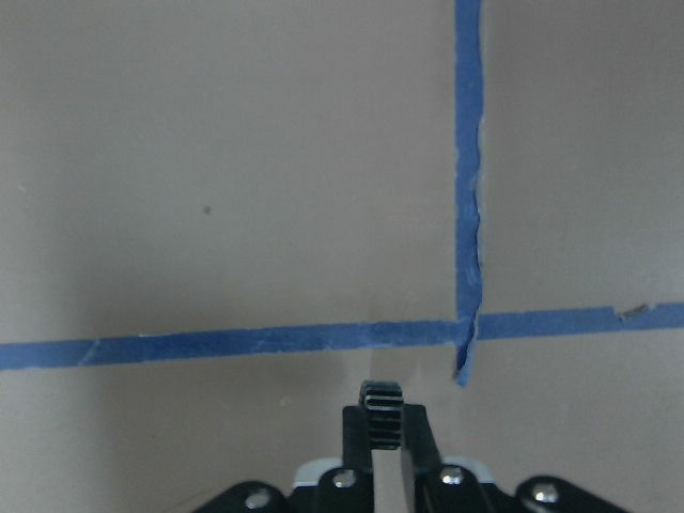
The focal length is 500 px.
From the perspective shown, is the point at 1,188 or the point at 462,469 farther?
the point at 1,188

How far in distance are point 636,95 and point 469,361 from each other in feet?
0.367

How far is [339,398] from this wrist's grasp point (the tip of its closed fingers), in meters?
0.033

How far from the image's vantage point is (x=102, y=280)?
17.8cm

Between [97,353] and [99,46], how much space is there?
107 millimetres

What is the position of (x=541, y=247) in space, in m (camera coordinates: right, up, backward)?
(0.072, 0.004, -0.182)

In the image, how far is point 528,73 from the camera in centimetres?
17.1

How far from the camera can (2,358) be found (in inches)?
7.14

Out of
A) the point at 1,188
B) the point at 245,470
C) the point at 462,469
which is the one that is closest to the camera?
the point at 462,469

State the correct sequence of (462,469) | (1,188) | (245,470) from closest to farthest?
(462,469) < (1,188) < (245,470)

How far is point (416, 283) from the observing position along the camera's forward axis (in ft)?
0.598

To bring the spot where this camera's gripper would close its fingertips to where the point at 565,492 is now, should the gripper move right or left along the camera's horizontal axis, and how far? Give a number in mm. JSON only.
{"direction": "right", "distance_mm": 34}

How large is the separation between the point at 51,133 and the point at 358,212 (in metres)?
0.108

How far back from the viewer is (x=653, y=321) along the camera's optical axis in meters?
0.188

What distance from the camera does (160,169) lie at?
17.2cm

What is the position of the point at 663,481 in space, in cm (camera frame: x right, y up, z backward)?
(13.0, -9.1, -20.1)

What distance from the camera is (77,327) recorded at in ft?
0.592

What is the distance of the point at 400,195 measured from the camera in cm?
17.6

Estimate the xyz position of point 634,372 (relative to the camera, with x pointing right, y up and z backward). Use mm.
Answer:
(112, -44, -192)

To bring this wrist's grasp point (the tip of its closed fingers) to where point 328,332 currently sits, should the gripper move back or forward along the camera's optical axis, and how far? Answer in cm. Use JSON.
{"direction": "forward", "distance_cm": 2.4}

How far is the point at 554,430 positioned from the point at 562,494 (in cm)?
10.0

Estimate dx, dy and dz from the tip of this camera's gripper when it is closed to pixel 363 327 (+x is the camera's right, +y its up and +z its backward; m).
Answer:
(-0.005, 0.032, -0.024)

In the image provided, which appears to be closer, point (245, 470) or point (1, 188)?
point (1, 188)

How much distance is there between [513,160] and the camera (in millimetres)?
176

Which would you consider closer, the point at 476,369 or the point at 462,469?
the point at 462,469

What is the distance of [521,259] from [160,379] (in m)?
0.141

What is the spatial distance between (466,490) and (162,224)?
0.129 meters
